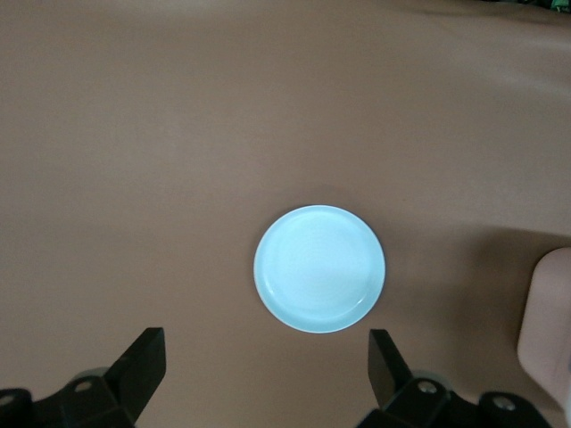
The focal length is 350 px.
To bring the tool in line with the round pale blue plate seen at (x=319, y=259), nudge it right.
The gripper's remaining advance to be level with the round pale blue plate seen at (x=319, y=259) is 0.343 m.
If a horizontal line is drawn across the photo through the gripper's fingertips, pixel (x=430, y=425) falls below it.
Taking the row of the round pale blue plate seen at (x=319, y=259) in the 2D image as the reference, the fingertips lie below it.
